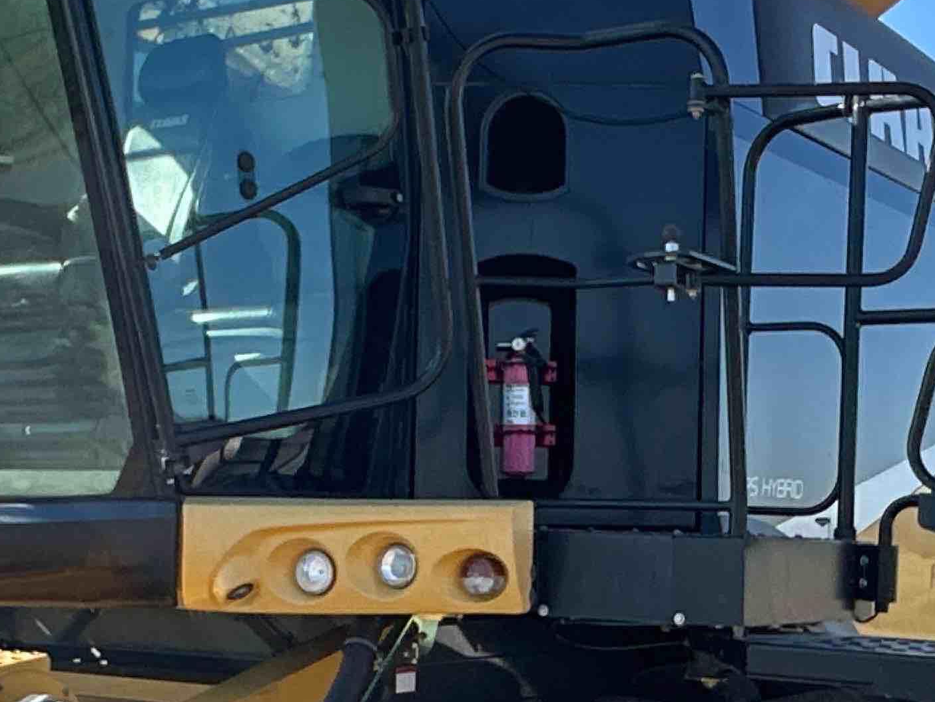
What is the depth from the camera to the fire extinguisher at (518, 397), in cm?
357.0
